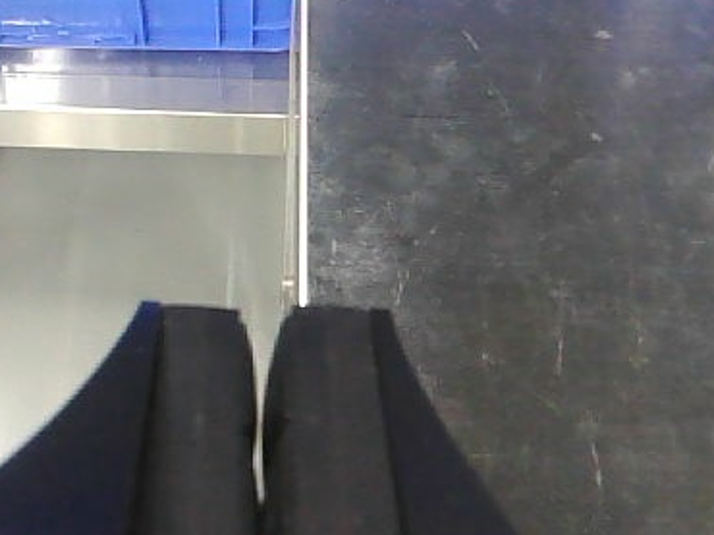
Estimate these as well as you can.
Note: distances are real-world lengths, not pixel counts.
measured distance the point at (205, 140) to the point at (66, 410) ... 71.5 centimetres
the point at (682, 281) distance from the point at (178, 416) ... 20.6 centimetres
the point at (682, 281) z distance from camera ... 27.2 centimetres
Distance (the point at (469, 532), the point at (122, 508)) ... 2.8 centimetres
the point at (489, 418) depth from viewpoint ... 24.9 centimetres
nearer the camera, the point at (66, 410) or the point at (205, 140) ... The point at (66, 410)
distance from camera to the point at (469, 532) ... 8.1 centimetres
